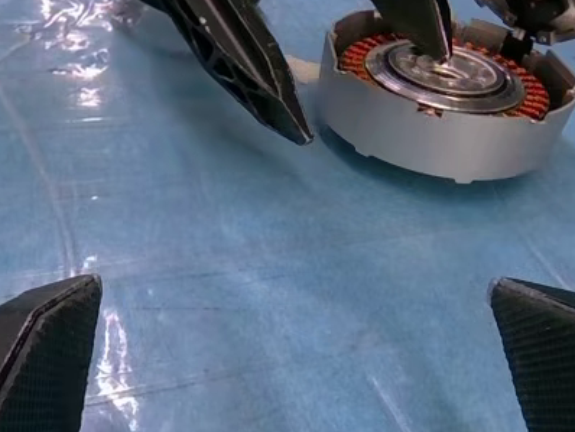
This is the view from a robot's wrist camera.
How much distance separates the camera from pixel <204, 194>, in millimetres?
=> Estimated at 194 mm.
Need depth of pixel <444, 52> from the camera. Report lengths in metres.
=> I'd say 0.222 m.
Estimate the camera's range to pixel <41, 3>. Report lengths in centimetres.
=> It's 29.0 cm away.
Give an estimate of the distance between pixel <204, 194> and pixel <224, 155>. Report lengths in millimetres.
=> I get 24 mm.
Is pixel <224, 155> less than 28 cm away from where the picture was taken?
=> yes
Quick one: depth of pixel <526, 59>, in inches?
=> Estimated at 9.3 in.
